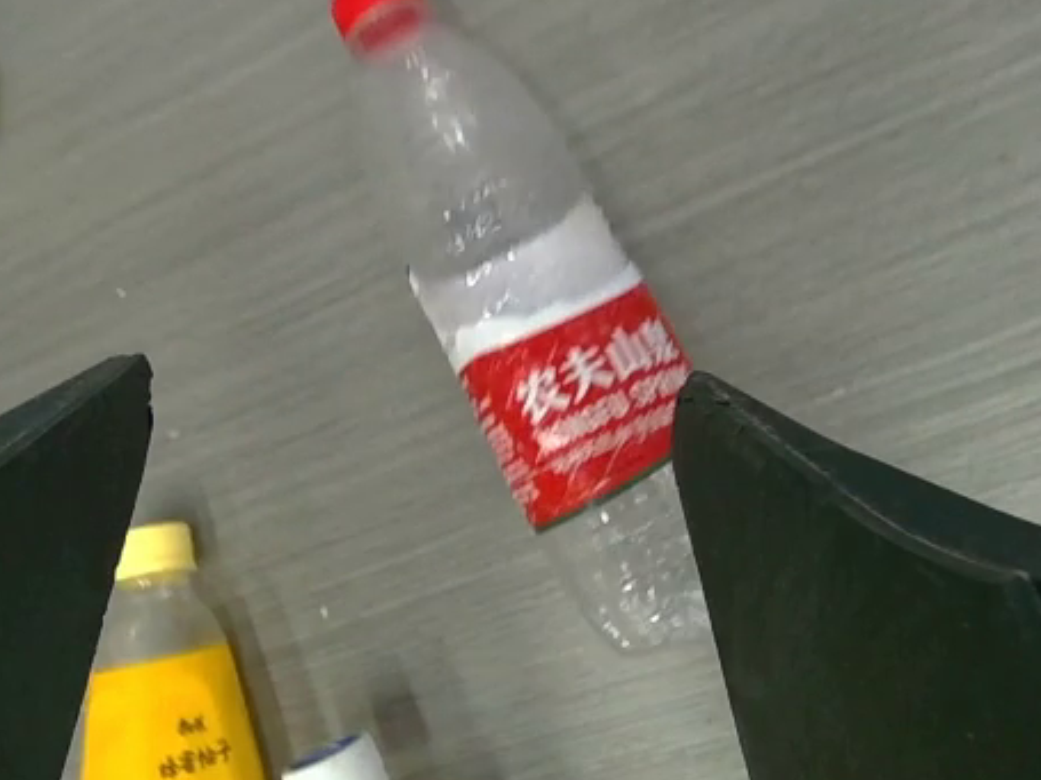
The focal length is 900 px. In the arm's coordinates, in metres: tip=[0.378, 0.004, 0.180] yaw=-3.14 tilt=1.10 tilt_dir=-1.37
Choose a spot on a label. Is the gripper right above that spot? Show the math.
Label: at (573, 403)
Where the gripper would land: (549, 410)
Error right in the image ≈ 0.006 m
Error up in the image ≈ 0.001 m
Image right, in the arm's axes = (cos(yaw), sin(yaw)) = (cos(-3.14), sin(-3.14)) = (-1.000, -0.002)
Image up, in the arm's axes = (-sin(yaw), cos(yaw)) = (0.002, -1.000)
Move = error right · image right + error up · image up = 0.006 · (-1.000, -0.002) + 0.001 · (0.002, -1.000) = (-0.006, -0.001) m
New position = tip + move = (0.378, 0.004) + (-0.006, -0.001) = (0.372, 0.003) m
Distance to move = √((-0.006)² + (-0.001)²) = 0.006 m
Lined up (within 0.02 m)? 0.006 < 0.02, so yes
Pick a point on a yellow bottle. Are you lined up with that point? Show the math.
Yellow bottle: at (172, 758)
Where the gripper would land: (549, 410)
Error right in the image ≈ -0.127 m
Error up in the image ≈ -0.109 m
Image right, in the arm's axes = (cos(yaw), sin(yaw)) = (cos(-3.14), sin(-3.14)) = (-1.000, -0.002)
Image up, in the arm's axes = (-sin(yaw), cos(yaw)) = (0.002, -1.000)
Move = error right · image right + error up · image up = -0.127 · (-1.000, -0.002) + (-0.109) · (0.002, -1.000) = (0.127, 0.109) m
New position = tip + move = (0.378, 0.004) + (0.127, 0.109) = (0.505, 0.113) m
Distance to move = √(0.127² + 0.109²) = 0.167 m
Lined up (within 0.02 m)? 0.167 ≥ 0.02, so no
